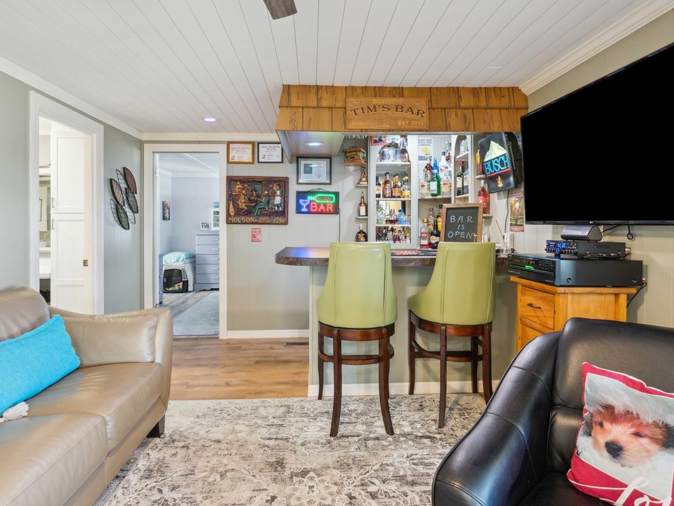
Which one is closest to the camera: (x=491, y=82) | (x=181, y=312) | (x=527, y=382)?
(x=527, y=382)

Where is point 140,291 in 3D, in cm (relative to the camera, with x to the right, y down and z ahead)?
(-235, 46, 421)

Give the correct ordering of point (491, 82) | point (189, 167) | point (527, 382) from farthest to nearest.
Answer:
1. point (189, 167)
2. point (491, 82)
3. point (527, 382)

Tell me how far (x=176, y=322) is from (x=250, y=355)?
183 centimetres

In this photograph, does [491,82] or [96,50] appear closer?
[96,50]

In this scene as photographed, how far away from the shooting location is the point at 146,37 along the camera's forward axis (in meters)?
2.01

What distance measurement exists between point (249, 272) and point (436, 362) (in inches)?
97.7

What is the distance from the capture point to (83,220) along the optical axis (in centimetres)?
334

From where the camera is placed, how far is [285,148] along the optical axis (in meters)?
3.37

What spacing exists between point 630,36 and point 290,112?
215 centimetres

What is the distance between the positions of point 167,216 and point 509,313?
7282 millimetres

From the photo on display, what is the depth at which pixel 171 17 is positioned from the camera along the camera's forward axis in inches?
71.9

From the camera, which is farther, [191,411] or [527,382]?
[191,411]

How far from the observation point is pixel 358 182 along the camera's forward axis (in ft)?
13.4

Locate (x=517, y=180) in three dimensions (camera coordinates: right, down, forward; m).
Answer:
(1.42, -0.57, 2.73)

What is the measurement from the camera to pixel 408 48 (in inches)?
84.9

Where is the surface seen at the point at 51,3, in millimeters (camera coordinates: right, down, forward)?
(-1415, -1237, 1712)

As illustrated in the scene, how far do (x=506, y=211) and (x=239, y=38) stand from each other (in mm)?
2417

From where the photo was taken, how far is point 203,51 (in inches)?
85.8

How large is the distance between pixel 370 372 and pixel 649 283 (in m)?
1.78

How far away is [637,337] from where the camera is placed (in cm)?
114

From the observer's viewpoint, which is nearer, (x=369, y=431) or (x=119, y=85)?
(x=369, y=431)

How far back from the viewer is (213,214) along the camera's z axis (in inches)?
309
